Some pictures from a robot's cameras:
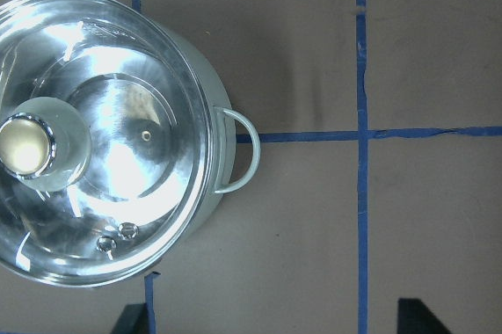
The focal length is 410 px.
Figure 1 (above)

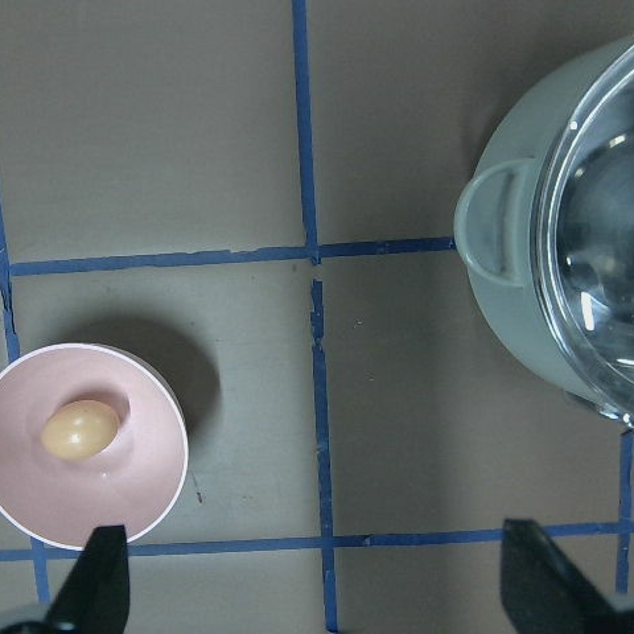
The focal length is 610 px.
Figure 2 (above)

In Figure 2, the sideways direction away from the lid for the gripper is left.
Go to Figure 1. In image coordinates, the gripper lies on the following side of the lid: right.
